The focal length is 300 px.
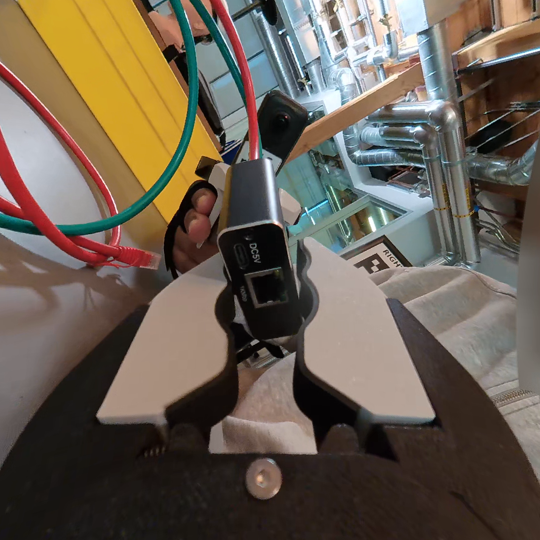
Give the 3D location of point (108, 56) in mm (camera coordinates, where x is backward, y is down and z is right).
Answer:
(-327, -228, -172)

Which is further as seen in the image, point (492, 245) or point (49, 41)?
point (492, 245)

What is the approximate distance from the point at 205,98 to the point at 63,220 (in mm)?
1656

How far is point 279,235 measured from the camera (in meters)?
0.098

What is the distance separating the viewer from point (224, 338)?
81 millimetres

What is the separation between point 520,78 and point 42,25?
12.134 feet

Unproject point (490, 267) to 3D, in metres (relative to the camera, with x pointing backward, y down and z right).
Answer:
(-3.093, -0.018, 2.235)

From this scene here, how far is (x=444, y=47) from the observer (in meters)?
2.370

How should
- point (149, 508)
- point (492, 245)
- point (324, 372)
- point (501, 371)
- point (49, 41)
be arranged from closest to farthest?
point (149, 508), point (324, 372), point (501, 371), point (49, 41), point (492, 245)

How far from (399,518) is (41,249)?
0.178 m

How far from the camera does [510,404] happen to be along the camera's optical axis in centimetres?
26.4

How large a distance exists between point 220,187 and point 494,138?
11.413ft

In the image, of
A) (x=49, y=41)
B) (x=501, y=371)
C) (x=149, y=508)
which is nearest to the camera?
(x=149, y=508)

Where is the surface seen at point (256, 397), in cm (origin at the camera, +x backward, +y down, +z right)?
(-32.4, 13.6, -1.4)

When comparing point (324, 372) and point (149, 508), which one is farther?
point (324, 372)

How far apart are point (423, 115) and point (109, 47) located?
9.353ft

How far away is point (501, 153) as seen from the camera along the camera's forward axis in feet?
10.099

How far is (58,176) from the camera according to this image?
205mm

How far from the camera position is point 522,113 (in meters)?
2.845

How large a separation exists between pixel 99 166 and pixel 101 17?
16.9 centimetres

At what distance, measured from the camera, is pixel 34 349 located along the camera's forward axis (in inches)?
4.68

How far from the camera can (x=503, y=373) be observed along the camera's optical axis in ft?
0.946

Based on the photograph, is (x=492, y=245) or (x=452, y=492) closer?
(x=452, y=492)
